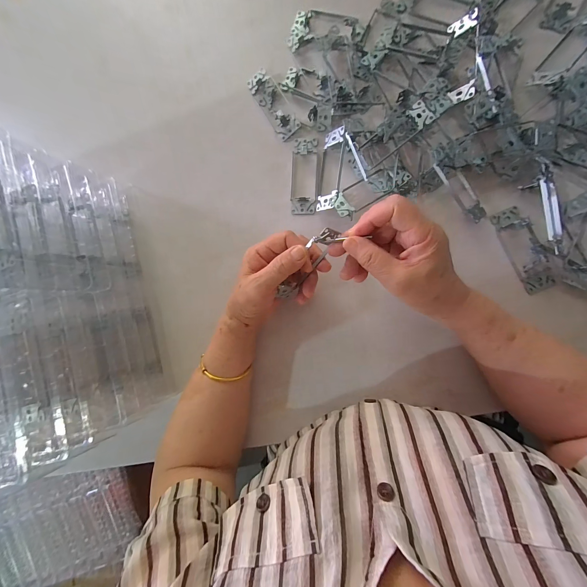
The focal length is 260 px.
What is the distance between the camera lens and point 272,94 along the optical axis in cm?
37.4

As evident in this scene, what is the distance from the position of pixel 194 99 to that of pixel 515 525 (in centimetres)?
58.2

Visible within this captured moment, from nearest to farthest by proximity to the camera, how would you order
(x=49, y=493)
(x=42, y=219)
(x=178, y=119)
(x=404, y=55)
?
(x=42, y=219)
(x=404, y=55)
(x=178, y=119)
(x=49, y=493)

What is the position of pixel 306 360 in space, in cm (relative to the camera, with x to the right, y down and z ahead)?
(1.9, 9.6, 37.0)

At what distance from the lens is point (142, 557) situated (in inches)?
8.83

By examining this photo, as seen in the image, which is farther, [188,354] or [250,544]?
[188,354]

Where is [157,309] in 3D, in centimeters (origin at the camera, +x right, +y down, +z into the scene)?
(-21.0, 2.5, 40.4)

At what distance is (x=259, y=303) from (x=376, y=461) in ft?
0.607

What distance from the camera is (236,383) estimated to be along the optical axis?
0.340m

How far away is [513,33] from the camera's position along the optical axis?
1.057 feet

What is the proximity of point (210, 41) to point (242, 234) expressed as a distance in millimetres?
293

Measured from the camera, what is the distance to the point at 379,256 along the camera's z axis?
0.821ft

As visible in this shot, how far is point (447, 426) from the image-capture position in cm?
22.9

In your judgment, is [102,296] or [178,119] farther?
[178,119]

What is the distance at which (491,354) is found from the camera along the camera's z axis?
27.6 cm

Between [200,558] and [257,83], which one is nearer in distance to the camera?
[200,558]

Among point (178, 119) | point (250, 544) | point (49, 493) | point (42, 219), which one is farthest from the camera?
point (49, 493)

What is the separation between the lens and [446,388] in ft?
1.114

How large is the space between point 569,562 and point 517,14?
0.546 metres

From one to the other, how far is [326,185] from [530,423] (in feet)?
1.249

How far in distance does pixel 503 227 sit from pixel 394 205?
20.0 centimetres

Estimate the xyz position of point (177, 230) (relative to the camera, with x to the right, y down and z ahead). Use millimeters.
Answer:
(-176, -95, 395)

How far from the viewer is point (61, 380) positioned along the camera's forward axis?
27.3cm
